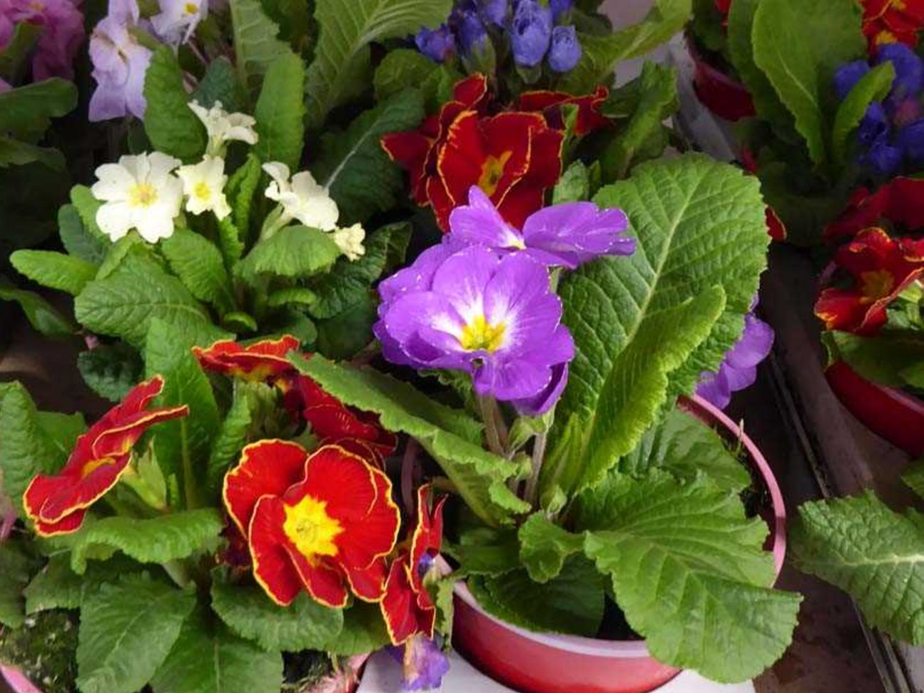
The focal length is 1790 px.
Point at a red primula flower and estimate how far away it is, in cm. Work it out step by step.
Location: (479, 155)
Edge pixels: (383, 148), (559, 160)
Span in the image = sqrt((559 - 383)^2 + (160 - 148)^2) = 176 px
True span: about 5.1 cm
Depth = focal length * true span / span in the image = 1790 * 5.1 / 176 = 51.9 cm
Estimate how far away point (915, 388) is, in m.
0.547
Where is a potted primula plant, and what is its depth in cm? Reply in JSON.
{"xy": [587, 435], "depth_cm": 49.7}
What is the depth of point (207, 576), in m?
0.490
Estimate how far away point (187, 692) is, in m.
0.461
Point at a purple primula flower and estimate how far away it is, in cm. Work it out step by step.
Location: (480, 322)
Edge pixels: (379, 307), (571, 337)
Span in the image = sqrt((571 - 379)^2 + (337 - 307)^2) = 194 px
True span: about 4.8 cm
Depth = focal length * true span / span in the image = 1790 * 4.8 / 194 = 44.3 cm
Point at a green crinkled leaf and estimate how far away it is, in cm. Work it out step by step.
Location: (661, 298)
Edge pixels: (584, 482), (724, 164)
Span in the image = sqrt((724 - 584)^2 + (482 - 164)^2) = 347 px
True span: about 9.6 cm
Depth = focal length * true span / span in the image = 1790 * 9.6 / 347 = 49.5 cm
